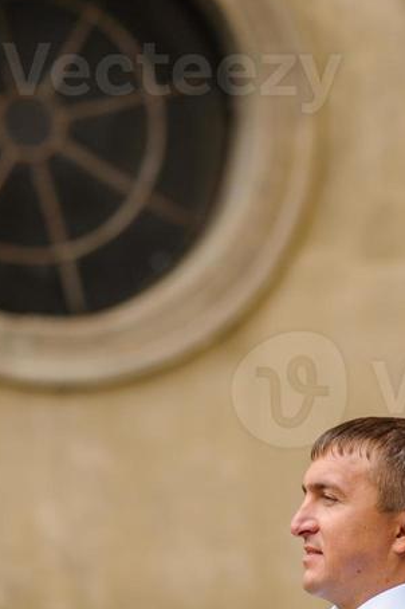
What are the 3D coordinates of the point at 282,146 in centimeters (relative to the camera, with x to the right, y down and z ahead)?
(30, -60, 1322)

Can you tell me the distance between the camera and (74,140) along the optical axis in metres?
13.4

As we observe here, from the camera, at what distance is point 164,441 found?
12872 millimetres

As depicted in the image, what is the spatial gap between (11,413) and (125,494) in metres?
0.54

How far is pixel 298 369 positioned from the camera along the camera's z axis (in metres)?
13.1

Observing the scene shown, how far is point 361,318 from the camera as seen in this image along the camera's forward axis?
1326 centimetres

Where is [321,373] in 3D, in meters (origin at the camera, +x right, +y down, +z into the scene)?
(0.45, 0.26, 13.08)

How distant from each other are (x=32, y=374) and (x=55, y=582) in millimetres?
761

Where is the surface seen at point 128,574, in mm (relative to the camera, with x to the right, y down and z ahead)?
(-273, 992, 12693)

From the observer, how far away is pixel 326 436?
17.9 feet

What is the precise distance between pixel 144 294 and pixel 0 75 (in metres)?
1.01

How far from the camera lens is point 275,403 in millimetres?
12959

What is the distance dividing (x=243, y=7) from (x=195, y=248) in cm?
95

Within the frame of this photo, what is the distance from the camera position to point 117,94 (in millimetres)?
13505

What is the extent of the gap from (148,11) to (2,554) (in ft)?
7.89

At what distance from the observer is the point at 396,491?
524cm

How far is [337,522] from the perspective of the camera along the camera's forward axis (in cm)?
523

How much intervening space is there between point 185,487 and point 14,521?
28.0 inches
